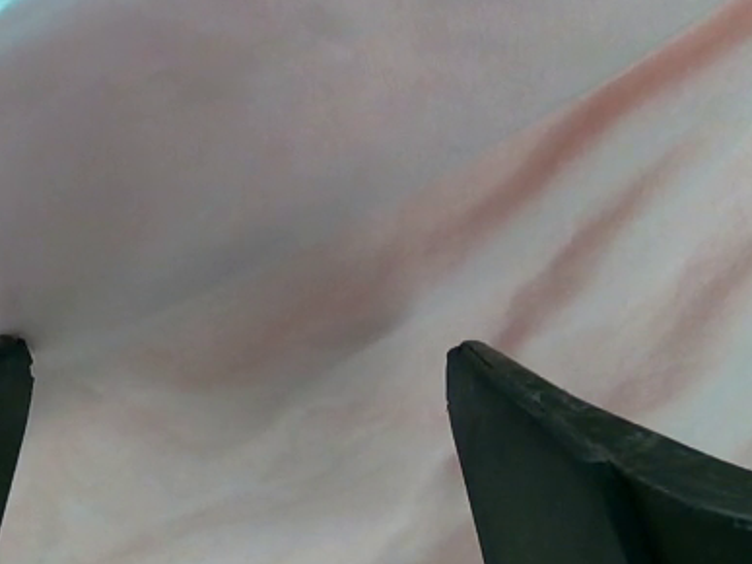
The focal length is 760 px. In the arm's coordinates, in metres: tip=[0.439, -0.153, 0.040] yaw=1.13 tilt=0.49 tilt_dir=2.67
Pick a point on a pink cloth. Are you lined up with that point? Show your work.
Pink cloth: at (508, 69)
Spot straight below the gripper: (237, 305)
Offset right in the picture ≈ 0.052 m
Offset up in the picture ≈ 0.051 m
Picture right, in the arm's axes = (cos(yaw), sin(yaw)) = (cos(1.13), sin(1.13)) = (0.427, 0.904)
Picture up, in the arm's axes = (-sin(yaw), cos(yaw)) = (-0.904, 0.427)
Move = offset right · picture right + offset up · picture up = 0.052 · (0.427, 0.904) + 0.051 · (-0.904, 0.427) = (-0.024, 0.069) m
Goal = tip + move = (0.439, -0.153) + (-0.024, 0.069) = (0.415, -0.084) m
Length of the move = √((-0.024)² + 0.069²) = 0.073 m
Lined up (within 0.02 m)? 0.073 ≥ 0.02, so no
